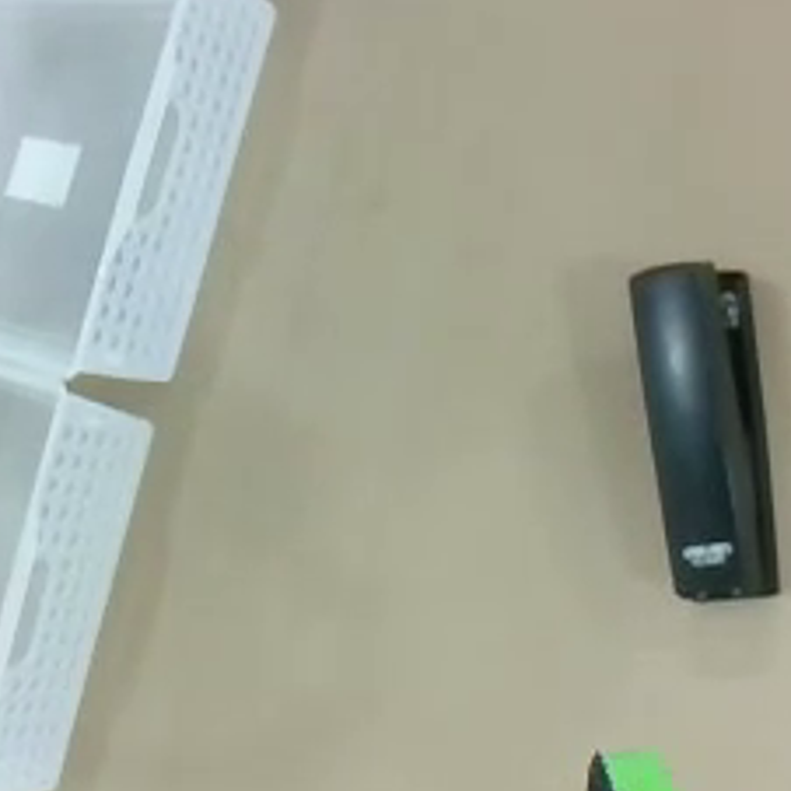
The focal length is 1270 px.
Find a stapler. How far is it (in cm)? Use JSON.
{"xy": [705, 428], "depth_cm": 40.2}
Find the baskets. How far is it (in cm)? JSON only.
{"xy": [22, 624], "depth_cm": 56.2}
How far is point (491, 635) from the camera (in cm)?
48.9
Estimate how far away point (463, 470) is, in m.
0.51
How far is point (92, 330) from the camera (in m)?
0.55
